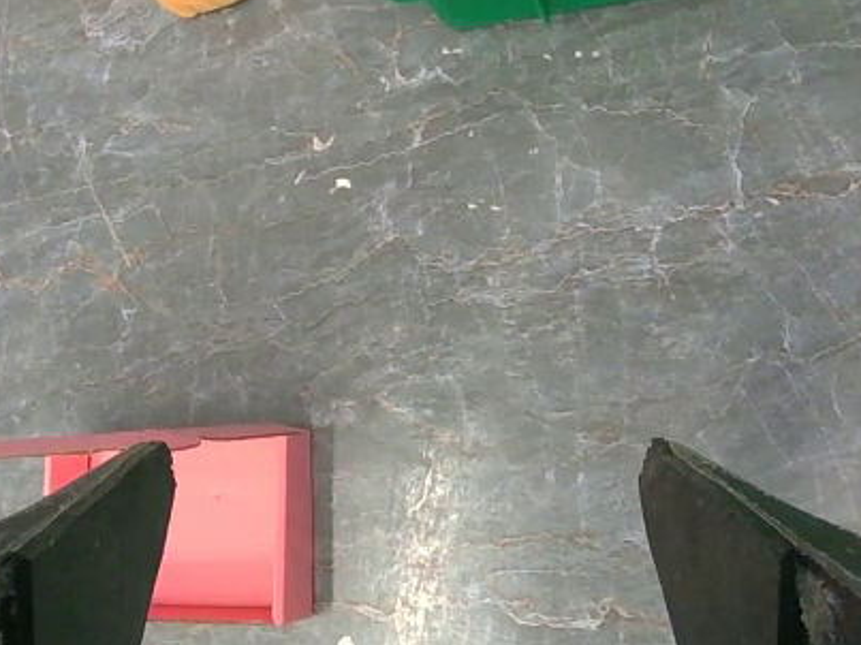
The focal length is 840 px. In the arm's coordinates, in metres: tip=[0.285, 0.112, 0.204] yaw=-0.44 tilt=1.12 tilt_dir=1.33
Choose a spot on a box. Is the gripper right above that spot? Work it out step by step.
Box: pixel (240, 535)
Where the gripper would land: (591, 494)
Offset right in the picture ≈ -0.156 m
Offset up in the picture ≈ -0.015 m
Picture right, in the arm's axes = (cos(yaw), sin(yaw)) = (cos(-0.44), sin(-0.44)) = (0.905, -0.426)
Picture up, in the arm's axes = (-sin(yaw), cos(yaw)) = (0.426, 0.905)
Move = offset right · picture right + offset up · picture up = -0.156 · (0.905, -0.426) + (-0.015) · (0.426, 0.905) = (-0.148, 0.053) m
New position = tip + move = (0.285, 0.112) + (-0.148, 0.053) = (0.137, 0.165) m
Distance to move = √((-0.148)² + 0.053²) = 0.157 m
Lined up (within 0.02 m)? 0.157 ≥ 0.02, so no
